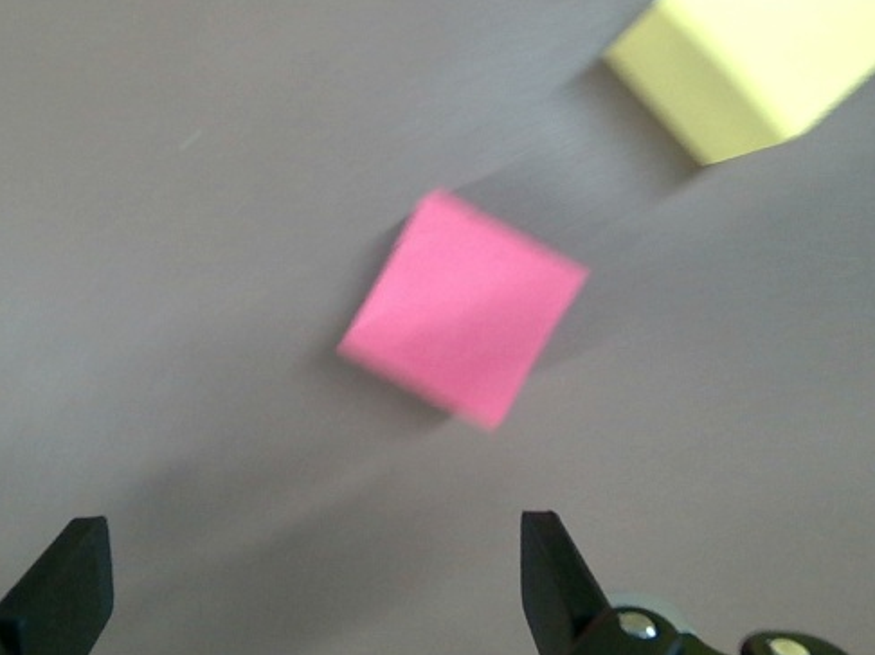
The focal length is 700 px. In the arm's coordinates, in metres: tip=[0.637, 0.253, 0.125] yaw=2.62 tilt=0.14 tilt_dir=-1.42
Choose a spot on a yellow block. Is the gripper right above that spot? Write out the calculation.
Yellow block: pixel (800, 4)
Going straight down, the gripper lands at: (361, 412)
Offset right in the picture ≈ 0.148 m
Offset up in the picture ≈ 0.143 m
Picture right, in the arm's axes = (cos(yaw), sin(yaw)) = (cos(2.62), sin(2.62)) = (-0.867, 0.498)
Picture up, in the arm's axes = (-sin(yaw), cos(yaw)) = (-0.498, -0.867)
Move = offset right × picture right + offset up × picture up = 0.148 × (-0.867, 0.498) + 0.143 × (-0.498, -0.867) = (-0.200, -0.050) m
New position = tip + move = (0.637, 0.253) + (-0.200, -0.050) = (0.437, 0.203) m
Length of the move = √((-0.200)² + (-0.050)²) = 0.206 m
Lined up (within 0.02 m)? 0.206 ≥ 0.02, so no
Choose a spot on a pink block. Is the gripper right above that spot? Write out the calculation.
Pink block: pixel (463, 306)
Going straight down, the gripper lands at: (361, 412)
Offset right in the picture ≈ 0.039 m
Offset up in the picture ≈ 0.047 m
Picture right, in the arm's axes = (cos(yaw), sin(yaw)) = (cos(2.62), sin(2.62)) = (-0.867, 0.498)
Picture up, in the arm's axes = (-sin(yaw), cos(yaw)) = (-0.498, -0.867)
Move = offset right × picture right + offset up × picture up = 0.039 × (-0.867, 0.498) + 0.047 × (-0.498, -0.867) = (-0.057, -0.021) m
New position = tip + move = (0.637, 0.253) + (-0.057, -0.021) = (0.580, 0.232) m
Length of the move = √((-0.057)² + (-0.021)²) = 0.061 m
Lined up (within 0.02 m)? 0.061 ≥ 0.02, so no
